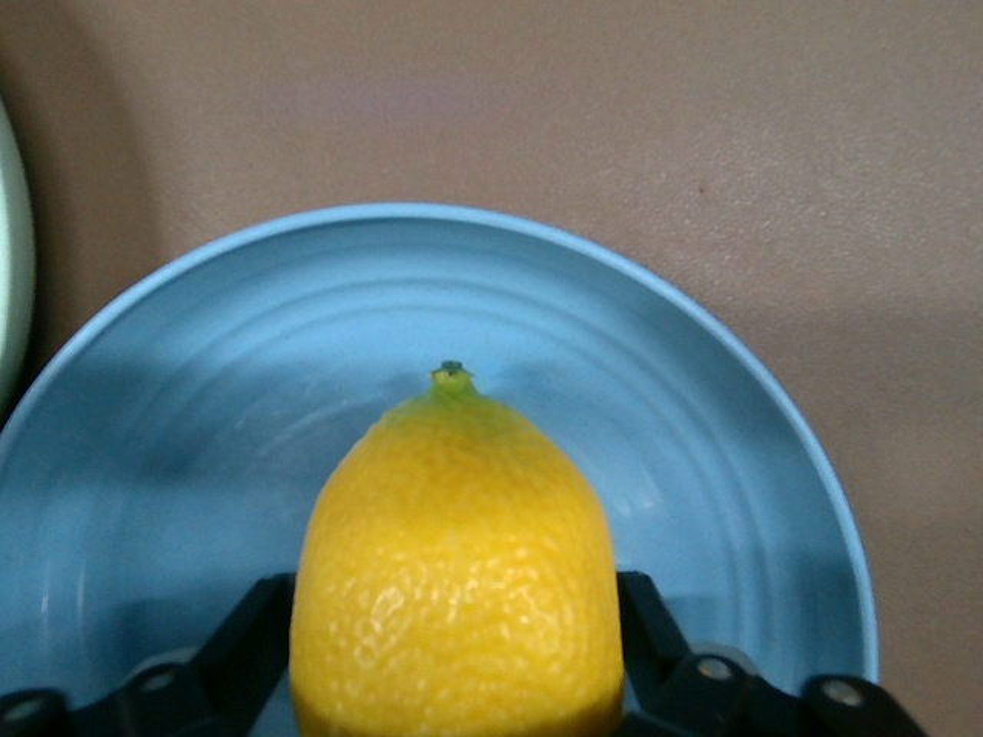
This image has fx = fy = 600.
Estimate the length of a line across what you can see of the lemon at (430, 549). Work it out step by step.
Actual size ≈ 5.6 cm
Opposite edges: (303, 549), (612, 549)
Apparent size = 612 - 303 = 309 px
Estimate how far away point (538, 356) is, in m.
0.132
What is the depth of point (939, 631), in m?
0.149
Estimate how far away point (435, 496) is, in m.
0.099
